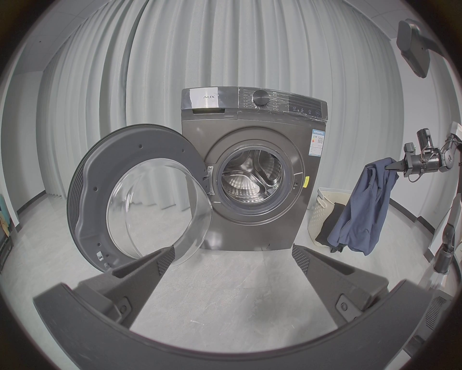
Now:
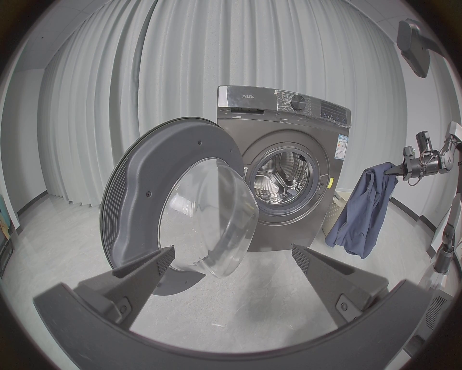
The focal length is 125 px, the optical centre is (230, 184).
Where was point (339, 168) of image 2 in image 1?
[316, 166]
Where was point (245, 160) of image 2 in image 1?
[210, 159]
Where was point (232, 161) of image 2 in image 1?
[186, 161]
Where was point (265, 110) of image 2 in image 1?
[225, 109]
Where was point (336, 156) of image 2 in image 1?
[311, 153]
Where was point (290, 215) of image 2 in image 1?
[263, 216]
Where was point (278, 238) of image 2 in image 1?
[253, 239]
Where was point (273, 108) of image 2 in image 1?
[233, 106]
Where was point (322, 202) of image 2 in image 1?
[298, 202]
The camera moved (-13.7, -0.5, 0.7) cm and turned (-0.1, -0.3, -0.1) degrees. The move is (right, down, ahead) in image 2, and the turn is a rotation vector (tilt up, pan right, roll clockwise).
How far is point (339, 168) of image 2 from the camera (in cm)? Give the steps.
Same point in image 1: (316, 166)
Lens distortion: too large to triangulate
Depth by eye ≈ 47.9 cm
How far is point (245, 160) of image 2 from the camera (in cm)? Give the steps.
Same point in image 1: (210, 159)
Lens distortion: small
With the camera's turn undone = (210, 159) rotated by (0.1, 0.3, 0.1) degrees = (211, 159)
Shift in x = 211 - 245 = -34 px
Pixels from centre = 211 - 230 = -19 px
Depth = (focal length × move right - pixels from centre × move ahead) / shift = (125 × (-13.7) - (-19) × 0.7) / (-34) = (-1712.5 - (-13.3)) / (-34) = -1699.2 / (-34) = 50.0 cm
